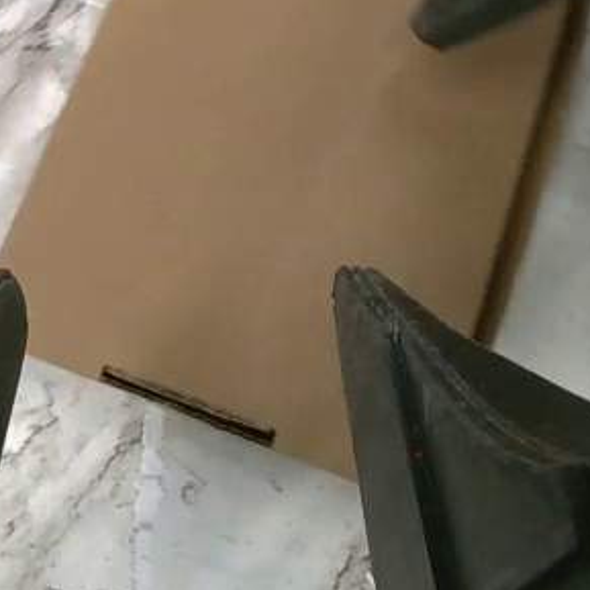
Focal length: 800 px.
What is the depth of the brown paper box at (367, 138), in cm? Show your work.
Physical size ≈ 13.4 cm
Edges: (101, 31), (529, 203)
Apparent size = √((529 − 101)² + (203 − 31)²) = 461 px
Depth = focal length × physical size ÷ apparent size = 800 × 13.4 ÷ 461 = 23.3 cm
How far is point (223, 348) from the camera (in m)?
0.216
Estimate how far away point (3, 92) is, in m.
0.273
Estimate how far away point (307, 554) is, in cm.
23.1
